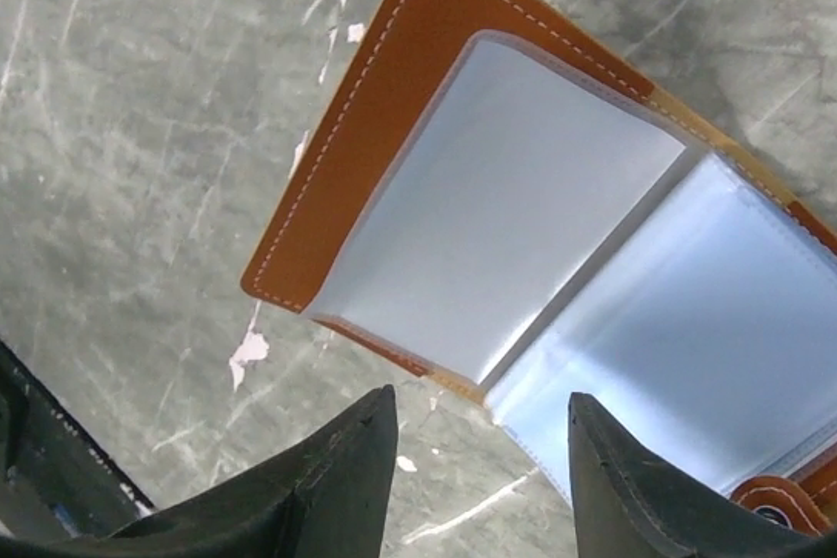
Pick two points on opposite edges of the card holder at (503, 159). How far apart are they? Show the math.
True span: about 10.1 cm
Edges: (526, 448), (723, 135)
Span in pixels = sqrt((723 - 526)^2 + (448 - 135)^2) = 370 px
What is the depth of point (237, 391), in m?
0.276
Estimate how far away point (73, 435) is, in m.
0.359
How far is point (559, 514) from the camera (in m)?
0.208
